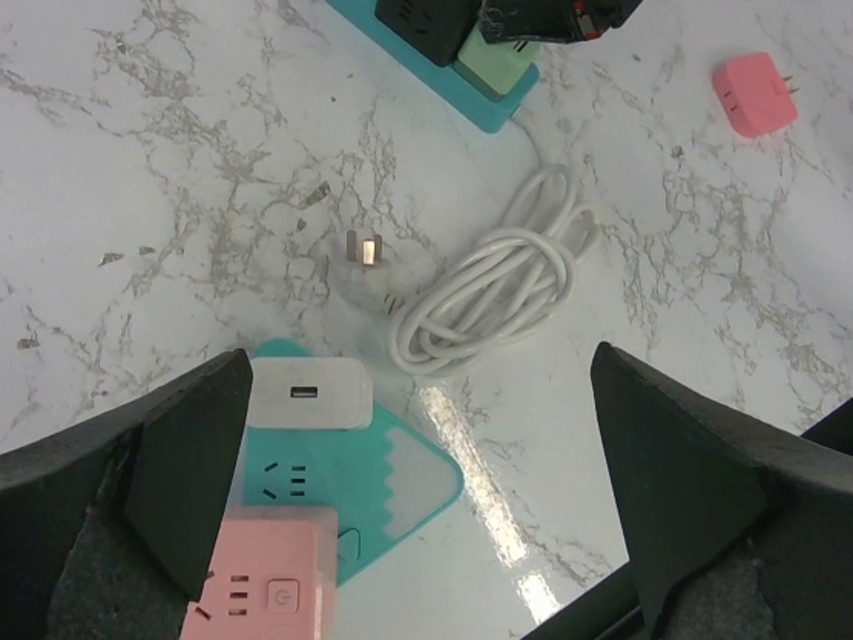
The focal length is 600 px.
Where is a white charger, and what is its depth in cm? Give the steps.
Position in the image: (299, 393)
Edge pixels: (309, 358), (309, 428)
Size in the image = 428 - 358 = 70 px
True size ≈ 3.1 cm
Depth = focal length · true size / size in the image = 600 · 3.1 / 70 = 26.6 cm
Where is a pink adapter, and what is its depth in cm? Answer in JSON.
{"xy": [269, 593], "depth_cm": 24.4}
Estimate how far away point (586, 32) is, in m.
0.278
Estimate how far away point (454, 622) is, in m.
0.348
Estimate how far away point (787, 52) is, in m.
0.523
